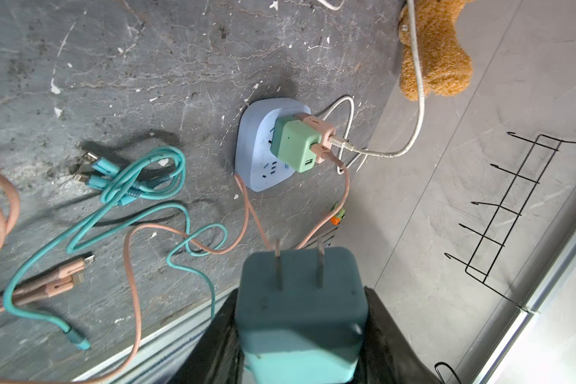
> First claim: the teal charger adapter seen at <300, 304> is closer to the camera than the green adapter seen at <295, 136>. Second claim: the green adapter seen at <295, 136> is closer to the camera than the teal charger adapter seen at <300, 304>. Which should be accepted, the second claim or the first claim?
the first claim
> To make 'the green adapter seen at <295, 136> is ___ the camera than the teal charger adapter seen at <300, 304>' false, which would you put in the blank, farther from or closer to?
closer to
